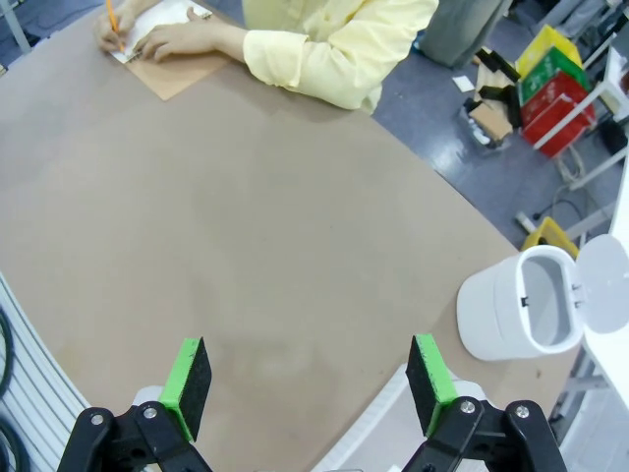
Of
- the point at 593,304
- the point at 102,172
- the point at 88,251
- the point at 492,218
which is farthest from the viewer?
the point at 492,218

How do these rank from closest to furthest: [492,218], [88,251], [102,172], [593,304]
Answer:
[593,304] < [88,251] < [102,172] < [492,218]

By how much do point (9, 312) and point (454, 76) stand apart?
95.46 inches

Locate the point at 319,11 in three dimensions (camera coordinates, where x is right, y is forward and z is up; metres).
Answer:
(0.009, 0.546, 0.420)

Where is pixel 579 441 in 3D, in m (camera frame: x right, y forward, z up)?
(1.241, 1.151, -0.917)

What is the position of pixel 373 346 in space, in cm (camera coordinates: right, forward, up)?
(7.6, 44.5, -13.1)

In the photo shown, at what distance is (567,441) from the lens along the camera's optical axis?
1.201 meters

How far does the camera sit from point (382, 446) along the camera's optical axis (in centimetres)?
40.1

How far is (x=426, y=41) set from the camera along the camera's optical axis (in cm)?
189.2

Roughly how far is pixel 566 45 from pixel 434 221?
2.368m

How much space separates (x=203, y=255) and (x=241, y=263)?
0.163 ft

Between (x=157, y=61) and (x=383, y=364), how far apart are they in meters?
0.609

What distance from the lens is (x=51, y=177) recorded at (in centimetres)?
43.3

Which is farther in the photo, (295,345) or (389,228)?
(389,228)

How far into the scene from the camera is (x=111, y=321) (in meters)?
0.393

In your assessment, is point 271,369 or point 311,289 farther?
point 311,289

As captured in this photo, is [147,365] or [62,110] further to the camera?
[62,110]

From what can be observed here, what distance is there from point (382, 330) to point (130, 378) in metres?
0.328

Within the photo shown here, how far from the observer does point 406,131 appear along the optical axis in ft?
5.763

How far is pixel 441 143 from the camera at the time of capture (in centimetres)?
177.9

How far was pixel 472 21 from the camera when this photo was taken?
158.2cm

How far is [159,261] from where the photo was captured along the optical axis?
0.429 metres

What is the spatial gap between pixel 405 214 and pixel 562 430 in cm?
161.4
